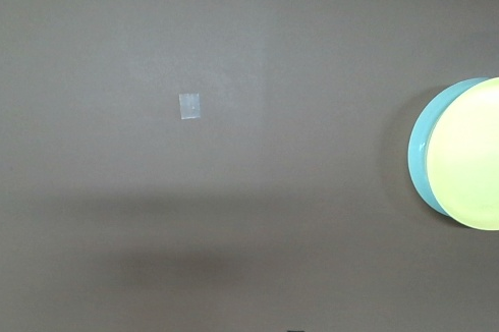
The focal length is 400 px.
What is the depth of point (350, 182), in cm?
50.6
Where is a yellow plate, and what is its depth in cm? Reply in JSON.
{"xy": [473, 142], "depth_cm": 48.6}
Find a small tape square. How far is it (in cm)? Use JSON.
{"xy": [189, 101], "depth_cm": 48.6}
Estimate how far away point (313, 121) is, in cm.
49.3
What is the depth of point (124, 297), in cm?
52.1
